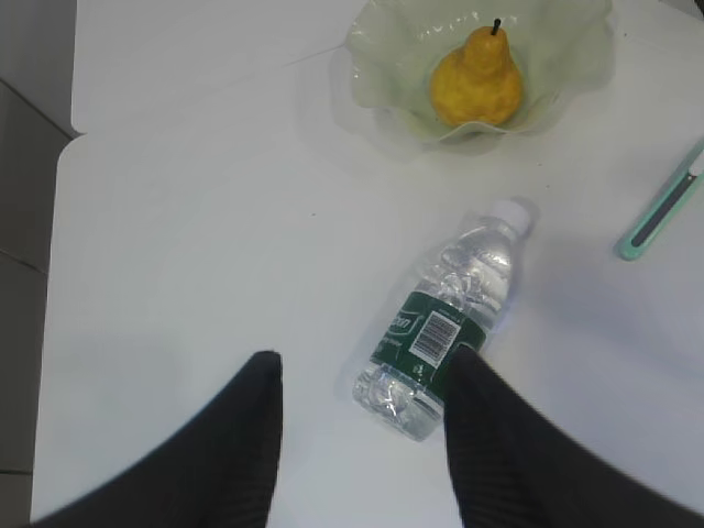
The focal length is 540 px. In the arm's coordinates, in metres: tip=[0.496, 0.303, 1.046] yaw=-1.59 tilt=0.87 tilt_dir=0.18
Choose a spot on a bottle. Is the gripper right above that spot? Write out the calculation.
Bottle: pixel (455, 303)
Where the gripper would land: (449, 482)
Gap right in the image ≈ 0.016 m
Gap up in the image ≈ 0.103 m
Image right, in the arm's axes = (cos(yaw), sin(yaw)) = (cos(-1.59), sin(-1.59)) = (-0.019, -1.000)
Image up, in the arm's axes = (-sin(yaw), cos(yaw)) = (1.000, -0.019)
Move = gap right × image right + gap up × image up = 0.016 × (-0.019, -1.000) + 0.103 × (1.000, -0.019) = (0.103, -0.018) m
Goal = tip + move = (0.496, 0.303) + (0.103, -0.018) = (0.599, 0.285) m
Distance to move = √(0.103² + (-0.018)²) = 0.105 m
Lined up (within 0.02 m)? 0.105 ≥ 0.02, so no
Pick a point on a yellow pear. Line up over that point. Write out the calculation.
Yellow pear: pixel (475, 83)
Where the gripper would land: (449, 482)
Gap right in the image ≈ 0.045 m
Gap up in the image ≈ 0.283 m
Image right, in the arm's axes = (cos(yaw), sin(yaw)) = (cos(-1.59), sin(-1.59)) = (-0.019, -1.000)
Image up, in the arm's axes = (-sin(yaw), cos(yaw)) = (1.000, -0.019)
Move = gap right × image right + gap up × image up = 0.045 × (-0.019, -1.000) + 0.283 × (1.000, -0.019) = (0.282, -0.050) m
Goal = tip + move = (0.496, 0.303) + (0.282, -0.050) = (0.778, 0.253) m
Distance to move = √(0.282² + (-0.050)²) = 0.286 m
Lined up already (within 0.02 m)? 0.286 ≥ 0.02, so no
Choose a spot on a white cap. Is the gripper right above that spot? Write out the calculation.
White cap: pixel (509, 211)
Where the gripper would land: (449, 482)
Gap right in the image ≈ 0.059 m
Gap up in the image ≈ 0.174 m
Image right, in the arm's axes = (cos(yaw), sin(yaw)) = (cos(-1.59), sin(-1.59)) = (-0.019, -1.000)
Image up, in the arm's axes = (-sin(yaw), cos(yaw)) = (1.000, -0.019)
Move = gap right × image right + gap up × image up = 0.059 × (-0.019, -1.000) + 0.174 × (1.000, -0.019) = (0.173, -0.062) m
Goal = tip + move = (0.496, 0.303) + (0.173, -0.062) = (0.669, 0.241) m
Distance to move = √(0.173² + (-0.062)²) = 0.184 m
Lined up (within 0.02 m)? 0.184 ≥ 0.02, so no
